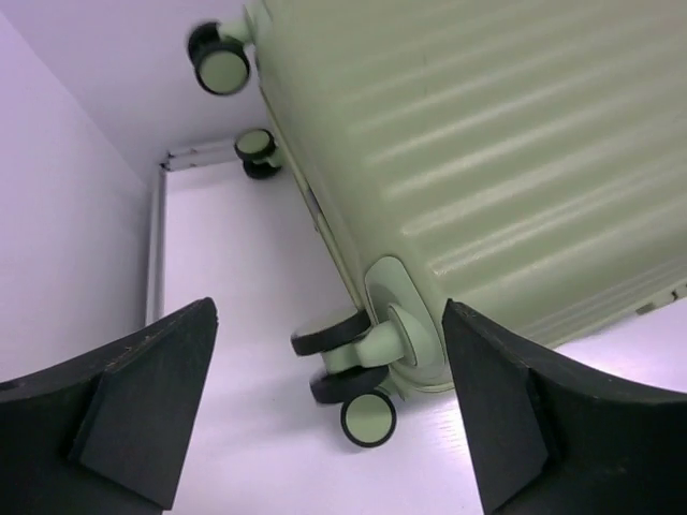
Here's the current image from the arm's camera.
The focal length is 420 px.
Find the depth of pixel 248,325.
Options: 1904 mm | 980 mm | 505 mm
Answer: 505 mm
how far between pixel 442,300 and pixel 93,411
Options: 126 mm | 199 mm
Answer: 199 mm
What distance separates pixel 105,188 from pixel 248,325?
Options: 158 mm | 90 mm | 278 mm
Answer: 278 mm
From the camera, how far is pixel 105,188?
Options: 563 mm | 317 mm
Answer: 563 mm
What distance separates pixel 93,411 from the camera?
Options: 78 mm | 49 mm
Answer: 78 mm
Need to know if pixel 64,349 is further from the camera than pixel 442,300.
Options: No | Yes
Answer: Yes
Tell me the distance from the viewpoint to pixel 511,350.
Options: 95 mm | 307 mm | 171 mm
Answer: 95 mm
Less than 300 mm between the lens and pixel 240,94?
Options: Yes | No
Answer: No
